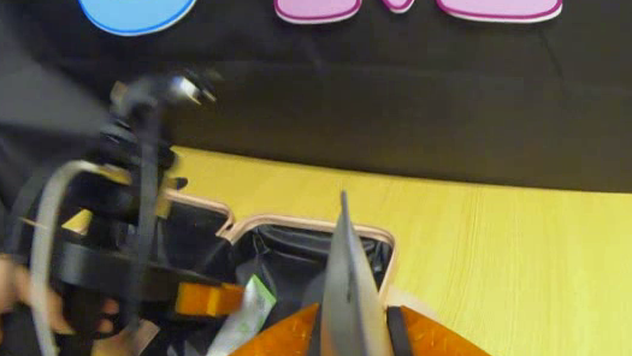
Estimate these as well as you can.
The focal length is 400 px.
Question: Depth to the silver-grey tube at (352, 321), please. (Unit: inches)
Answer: approx. 3.9 in

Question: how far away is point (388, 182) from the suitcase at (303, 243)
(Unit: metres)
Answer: approx. 0.257 m

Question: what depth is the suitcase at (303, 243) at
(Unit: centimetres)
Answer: approx. 52.1 cm

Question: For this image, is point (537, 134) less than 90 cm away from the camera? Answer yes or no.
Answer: yes

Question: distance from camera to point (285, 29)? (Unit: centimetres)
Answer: approx. 51.0 cm

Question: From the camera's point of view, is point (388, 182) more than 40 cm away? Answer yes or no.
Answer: yes

